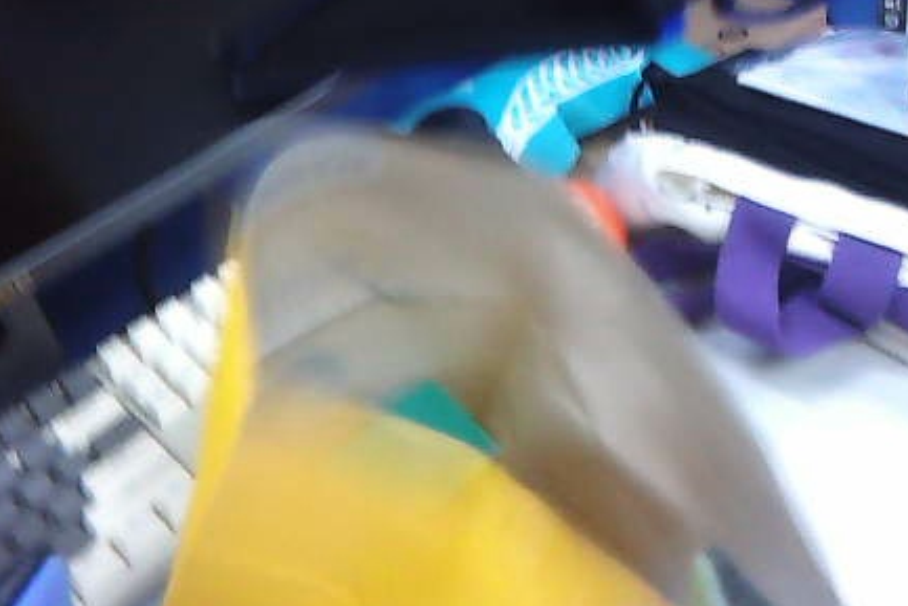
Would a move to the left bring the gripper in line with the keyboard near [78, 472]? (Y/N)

Y

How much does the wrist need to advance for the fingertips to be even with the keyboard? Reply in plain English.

282 millimetres in the pointing direction.

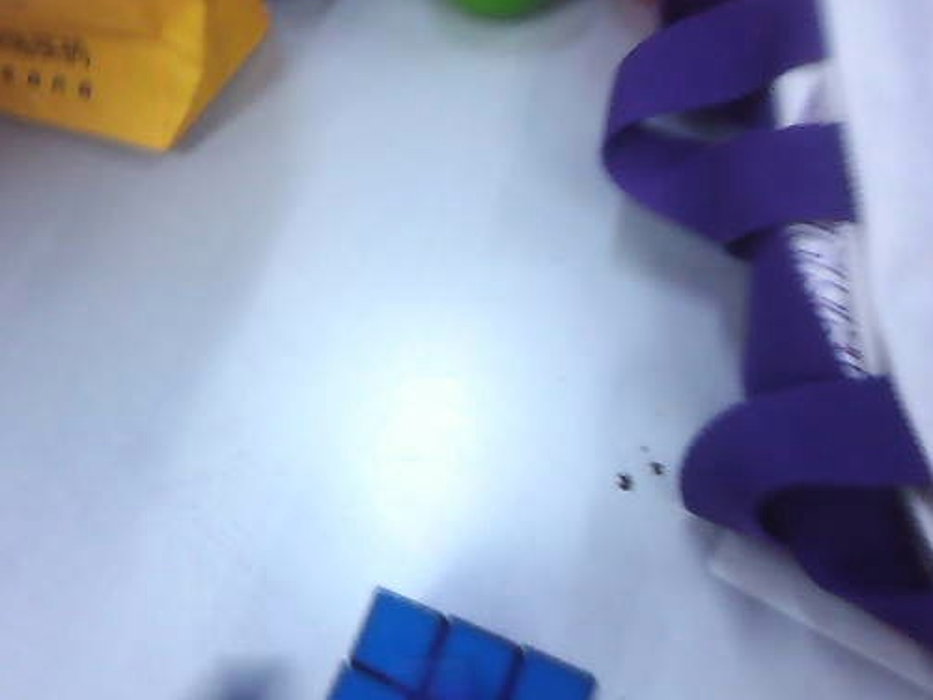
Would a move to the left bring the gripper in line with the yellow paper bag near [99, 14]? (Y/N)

Y

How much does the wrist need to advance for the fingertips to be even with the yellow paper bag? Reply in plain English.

275 millimetres in the pointing direction.

